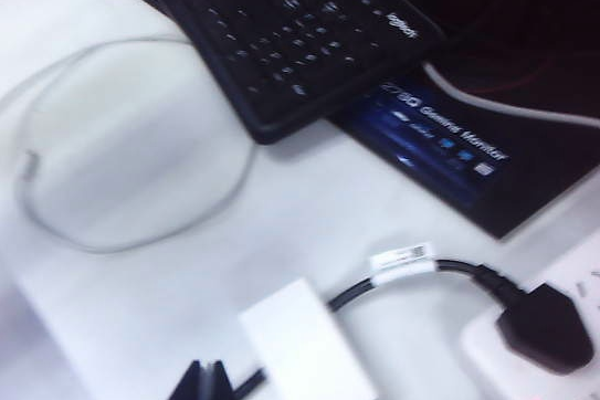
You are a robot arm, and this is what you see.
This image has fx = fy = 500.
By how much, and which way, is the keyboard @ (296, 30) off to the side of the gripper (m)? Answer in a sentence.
The lateral shift required before the jaws line up with the keyboard is 0.036 m to the right.
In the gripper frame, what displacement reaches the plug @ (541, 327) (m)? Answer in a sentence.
It's 0.139 m to the right, 0.100 m down and 0.100 m forward.
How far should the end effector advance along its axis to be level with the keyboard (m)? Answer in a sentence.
Counting only the direction the gripper points, the keyboard is ahead of the jaw tips by 0.320 m.
